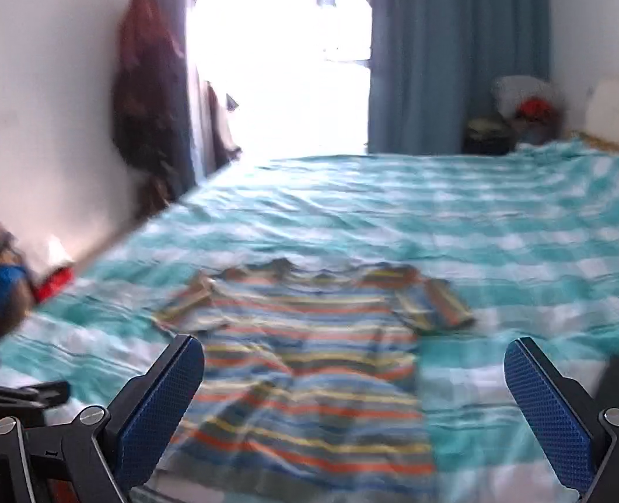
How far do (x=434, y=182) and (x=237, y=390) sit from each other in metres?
1.123

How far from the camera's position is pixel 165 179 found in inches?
103.13

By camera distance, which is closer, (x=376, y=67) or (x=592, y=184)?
(x=592, y=184)

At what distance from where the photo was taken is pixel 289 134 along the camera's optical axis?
330.2 centimetres

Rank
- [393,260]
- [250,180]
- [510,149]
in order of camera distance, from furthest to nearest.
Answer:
[510,149] > [250,180] > [393,260]

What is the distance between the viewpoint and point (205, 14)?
8.627ft

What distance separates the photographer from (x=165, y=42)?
2.129 m

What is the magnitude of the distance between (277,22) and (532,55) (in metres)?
2.126

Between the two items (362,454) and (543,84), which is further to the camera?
(543,84)

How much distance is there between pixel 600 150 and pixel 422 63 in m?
1.443

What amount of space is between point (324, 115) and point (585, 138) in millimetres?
2266

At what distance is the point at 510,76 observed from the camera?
1.960 m

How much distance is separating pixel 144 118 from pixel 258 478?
2501mm

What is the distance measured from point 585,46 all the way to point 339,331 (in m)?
2.198

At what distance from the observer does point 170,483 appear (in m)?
0.303

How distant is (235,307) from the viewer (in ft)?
2.059

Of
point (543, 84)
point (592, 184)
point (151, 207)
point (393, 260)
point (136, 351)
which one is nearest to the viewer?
point (136, 351)

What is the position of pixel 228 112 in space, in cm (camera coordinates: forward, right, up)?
(318.6, -79.6, 129.7)

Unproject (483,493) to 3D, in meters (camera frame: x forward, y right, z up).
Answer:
(0.262, 0.160, -0.242)

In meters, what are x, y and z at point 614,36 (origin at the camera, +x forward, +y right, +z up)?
(1.070, 1.506, 1.090)

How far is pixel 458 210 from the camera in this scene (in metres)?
1.013

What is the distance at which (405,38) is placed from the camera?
2.081m

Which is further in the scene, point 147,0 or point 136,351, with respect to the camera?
point 147,0
